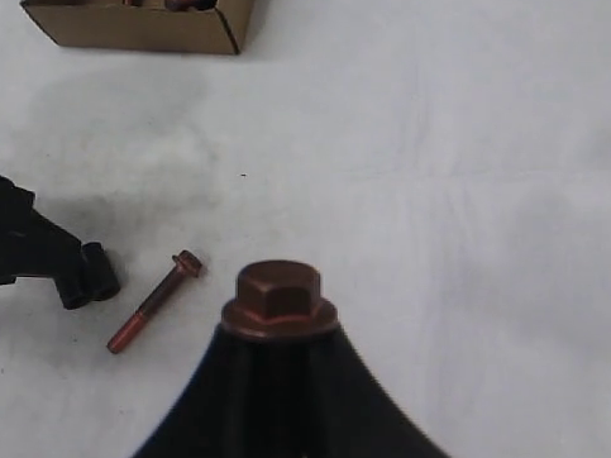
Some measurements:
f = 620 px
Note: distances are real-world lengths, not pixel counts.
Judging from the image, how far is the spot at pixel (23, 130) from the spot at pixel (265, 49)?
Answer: 0.186 m
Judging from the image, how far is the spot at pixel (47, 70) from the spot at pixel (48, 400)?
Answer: 0.240 m
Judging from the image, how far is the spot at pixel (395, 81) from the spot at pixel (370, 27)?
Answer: 0.048 m
